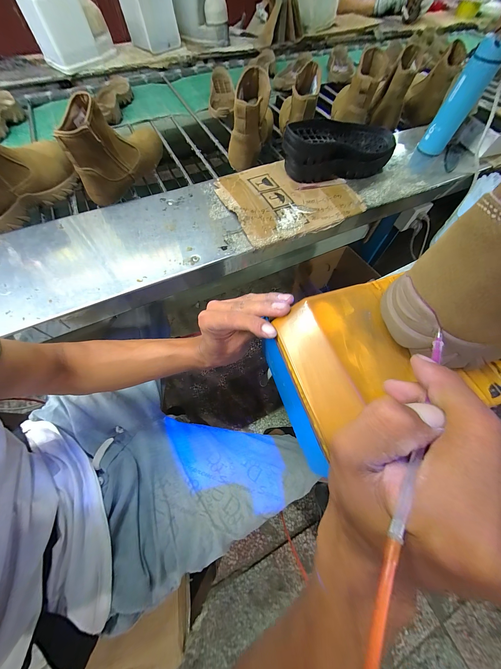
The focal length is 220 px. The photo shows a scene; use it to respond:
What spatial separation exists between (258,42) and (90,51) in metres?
0.746

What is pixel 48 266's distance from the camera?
0.402 meters

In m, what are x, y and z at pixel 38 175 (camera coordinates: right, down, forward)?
(-0.467, -0.350, 0.486)

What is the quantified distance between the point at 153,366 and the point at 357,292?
0.930 ft

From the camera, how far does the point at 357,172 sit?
522 mm

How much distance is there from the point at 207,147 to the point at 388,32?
104.6 centimetres

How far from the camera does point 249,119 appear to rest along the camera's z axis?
0.498 meters

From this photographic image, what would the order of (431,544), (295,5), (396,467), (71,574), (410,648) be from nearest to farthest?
(431,544)
(396,467)
(71,574)
(410,648)
(295,5)

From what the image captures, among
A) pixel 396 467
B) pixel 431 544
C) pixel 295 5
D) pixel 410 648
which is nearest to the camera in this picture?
pixel 431 544

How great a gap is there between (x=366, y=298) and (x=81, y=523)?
456 mm

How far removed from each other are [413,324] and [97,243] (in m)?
0.526

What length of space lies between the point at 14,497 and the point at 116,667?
346mm

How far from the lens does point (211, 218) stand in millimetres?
471

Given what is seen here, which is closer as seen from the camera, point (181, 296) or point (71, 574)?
point (71, 574)

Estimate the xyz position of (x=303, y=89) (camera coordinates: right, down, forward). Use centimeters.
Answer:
(13.1, -60.5, 54.5)

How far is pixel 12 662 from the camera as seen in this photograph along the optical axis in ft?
0.727

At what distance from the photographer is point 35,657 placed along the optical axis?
0.250 m

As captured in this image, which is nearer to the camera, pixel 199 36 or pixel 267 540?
pixel 267 540

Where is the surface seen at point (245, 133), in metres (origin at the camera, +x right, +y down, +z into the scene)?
(-0.013, -0.477, 0.524)

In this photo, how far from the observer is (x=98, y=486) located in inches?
13.15

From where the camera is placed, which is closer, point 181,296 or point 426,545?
point 426,545

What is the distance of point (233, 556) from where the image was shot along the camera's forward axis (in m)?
0.760

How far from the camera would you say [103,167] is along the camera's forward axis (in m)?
0.469
